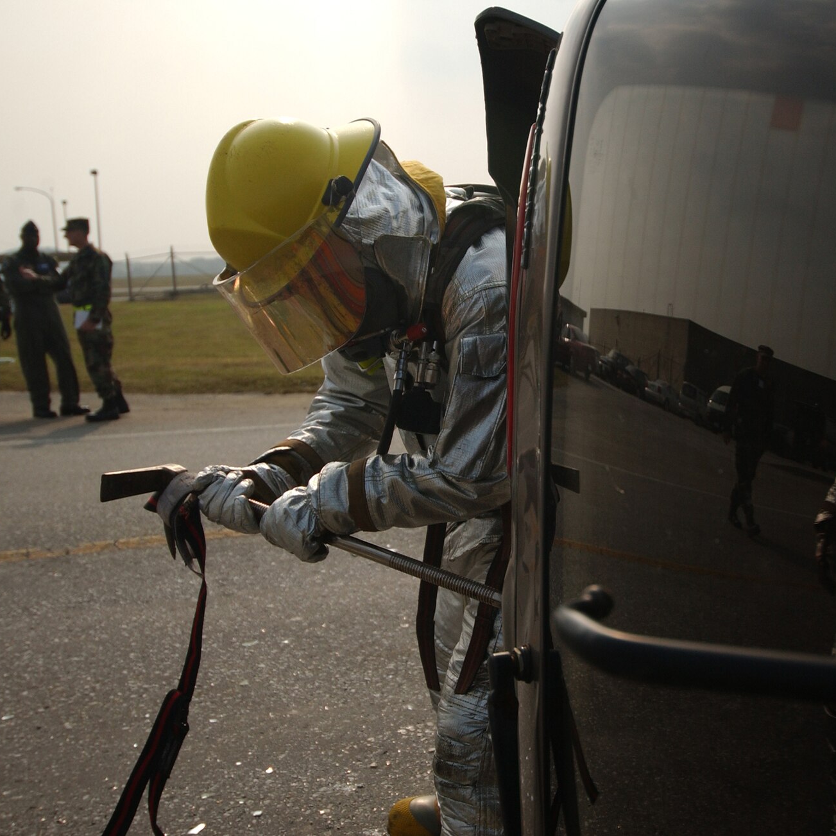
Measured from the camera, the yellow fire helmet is 214 centimetres away.
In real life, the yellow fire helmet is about 36 centimetres long.
